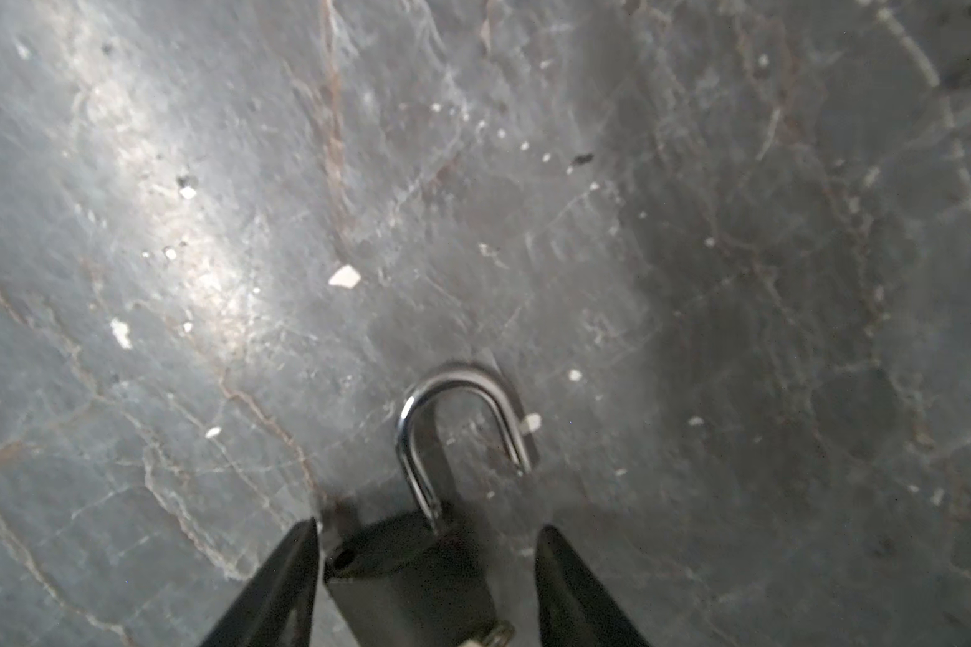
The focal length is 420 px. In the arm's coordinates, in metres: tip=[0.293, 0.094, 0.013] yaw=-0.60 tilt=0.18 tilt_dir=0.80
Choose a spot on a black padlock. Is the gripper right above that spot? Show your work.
Black padlock: pixel (405, 583)
Where the gripper would land: (422, 544)
Error right in the image ≈ -0.004 m
Error up in the image ≈ -0.004 m
Image right, in the arm's axes = (cos(yaw), sin(yaw)) = (cos(-0.60), sin(-0.60)) = (0.825, -0.565)
Image up, in the arm's axes = (-sin(yaw), cos(yaw)) = (0.565, 0.825)
Move = error right · image right + error up · image up = -0.004 · (0.825, -0.565) + (-0.004) · (0.565, 0.825) = (-0.006, -0.001) m
Goal = tip + move = (0.293, 0.094) + (-0.006, -0.001) = (0.287, 0.093) m
Distance to move = √((-0.006)² + (-0.001)²) = 0.006 m
Lined up (within 0.02 m)? 0.006 < 0.02, so yes
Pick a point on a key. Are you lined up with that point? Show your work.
Key: pixel (480, 646)
Where the gripper would land: (422, 544)
Error right in the image ≈ 0.014 m
Error up in the image ≈ -0.026 m
Image right, in the arm's axes = (cos(yaw), sin(yaw)) = (cos(-0.60), sin(-0.60)) = (0.825, -0.565)
Image up, in the arm's axes = (-sin(yaw), cos(yaw)) = (0.565, 0.825)
Move = error right · image right + error up · image up = 0.014 · (0.825, -0.565) + (-0.026) · (0.565, 0.825) = (-0.003, -0.029) m
Goal = tip + move = (0.293, 0.094) + (-0.003, -0.029) = (0.290, 0.065) m
Distance to move = √((-0.003)² + (-0.029)²) = 0.029 m
Lined up (within 0.02 m)? 0.029 ≥ 0.02, so no
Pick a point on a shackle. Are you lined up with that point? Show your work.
Shackle: pixel (413, 448)
Where the gripper would land: (422, 544)
Error right in the image ≈ -0.001 m
Error up in the image ≈ 0.019 m
Image right, in the arm's axes = (cos(yaw), sin(yaw)) = (cos(-0.60), sin(-0.60)) = (0.825, -0.565)
Image up, in the arm's axes = (-sin(yaw), cos(yaw)) = (0.565, 0.825)
Move = error right · image right + error up · image up = -0.001 · (0.825, -0.565) + 0.019 · (0.565, 0.825) = (0.010, 0.016) m
Goal = tip + move = (0.293, 0.094) + (0.010, 0.016) = (0.303, 0.110) m
Distance to move = √(0.010² + 0.016²) = 0.019 m
Lined up (within 0.02 m)? 0.019 < 0.02, so yes
